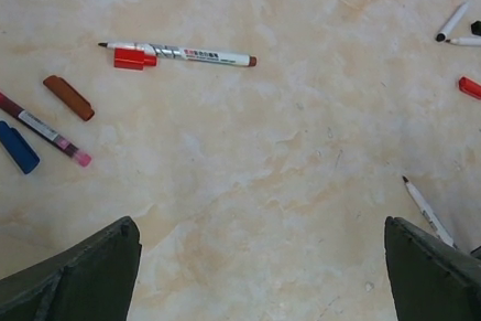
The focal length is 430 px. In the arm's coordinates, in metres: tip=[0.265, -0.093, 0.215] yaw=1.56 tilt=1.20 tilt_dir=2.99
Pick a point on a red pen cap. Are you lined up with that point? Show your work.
Red pen cap: pixel (133, 60)
Going straight down, the gripper lands at: (179, 274)
Offset right in the image: about -0.049 m
Offset up in the image: about 0.168 m
Image right, in the arm's axes = (cos(yaw), sin(yaw)) = (cos(1.56), sin(1.56)) = (0.011, 1.000)
Image up, in the arm's axes = (-sin(yaw), cos(yaw)) = (-1.000, 0.011)
Move = offset right * image right + offset up * image up = -0.049 * (0.011, 1.000) + 0.168 * (-1.000, 0.011) = (-0.169, -0.047) m
New position = tip + move = (0.265, -0.093) + (-0.169, -0.047) = (0.096, -0.140) m
Distance to move = sqrt((-0.169)^2 + (-0.047)^2) = 0.175 m
Lined up (within 0.02 m)? 0.175 >= 0.02, so no
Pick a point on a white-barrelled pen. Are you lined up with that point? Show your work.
White-barrelled pen: pixel (446, 30)
Going straight down, the gripper lands at: (179, 274)
Offset right in the image: about 0.288 m
Offset up in the image: about 0.281 m
Image right, in the arm's axes = (cos(yaw), sin(yaw)) = (cos(1.56), sin(1.56)) = (0.011, 1.000)
Image up, in the arm's axes = (-sin(yaw), cos(yaw)) = (-1.000, 0.011)
Move = offset right * image right + offset up * image up = 0.288 * (0.011, 1.000) + 0.281 * (-1.000, 0.011) = (-0.278, 0.291) m
New position = tip + move = (0.265, -0.093) + (-0.278, 0.291) = (-0.013, 0.198) m
Distance to move = sqrt((-0.278)^2 + 0.291^2) = 0.402 m
Lined up (within 0.02 m)? 0.402 >= 0.02, so no
